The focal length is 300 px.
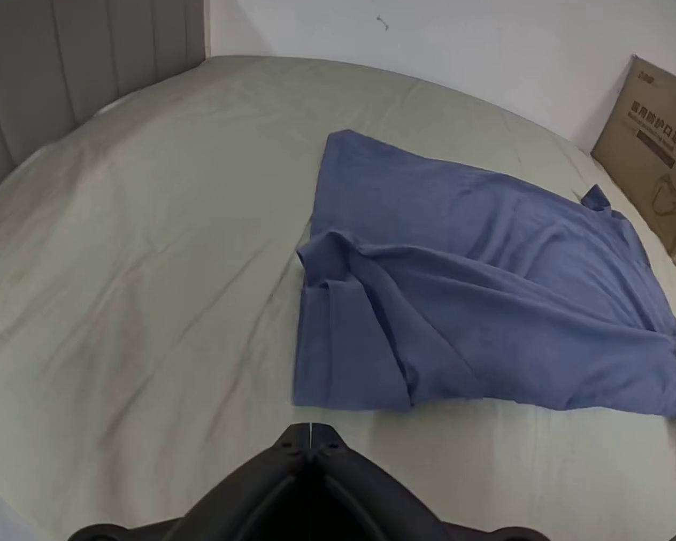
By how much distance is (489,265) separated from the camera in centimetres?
26.1

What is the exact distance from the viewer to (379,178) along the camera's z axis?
0.35 metres

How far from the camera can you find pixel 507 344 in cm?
20.3

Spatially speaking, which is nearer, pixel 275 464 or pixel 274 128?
pixel 275 464

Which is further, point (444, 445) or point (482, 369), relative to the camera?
point (482, 369)

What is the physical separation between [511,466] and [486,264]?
174 mm

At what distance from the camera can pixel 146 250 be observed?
220 mm

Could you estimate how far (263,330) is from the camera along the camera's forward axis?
7.57 inches

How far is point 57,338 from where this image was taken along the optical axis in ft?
0.49

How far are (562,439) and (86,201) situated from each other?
0.51 m

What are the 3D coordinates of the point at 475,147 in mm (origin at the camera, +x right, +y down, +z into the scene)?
(251, -226, 493)

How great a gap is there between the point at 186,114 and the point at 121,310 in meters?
0.40

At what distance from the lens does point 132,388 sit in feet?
0.47

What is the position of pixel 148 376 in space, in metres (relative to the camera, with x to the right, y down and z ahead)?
(-0.114, 0.063, 0.153)

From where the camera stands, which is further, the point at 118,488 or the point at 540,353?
the point at 540,353

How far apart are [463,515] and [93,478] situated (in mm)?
215

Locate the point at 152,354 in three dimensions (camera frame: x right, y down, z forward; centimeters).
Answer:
(-11.7, 5.2, 16.3)

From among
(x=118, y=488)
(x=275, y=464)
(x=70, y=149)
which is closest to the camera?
(x=275, y=464)

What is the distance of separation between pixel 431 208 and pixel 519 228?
0.408ft

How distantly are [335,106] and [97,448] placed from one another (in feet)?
1.90

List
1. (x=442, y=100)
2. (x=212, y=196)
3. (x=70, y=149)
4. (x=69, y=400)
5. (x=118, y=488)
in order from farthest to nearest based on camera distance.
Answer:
(x=442, y=100), (x=70, y=149), (x=212, y=196), (x=69, y=400), (x=118, y=488)

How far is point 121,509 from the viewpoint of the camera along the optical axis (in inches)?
3.78

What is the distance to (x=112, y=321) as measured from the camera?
171 mm
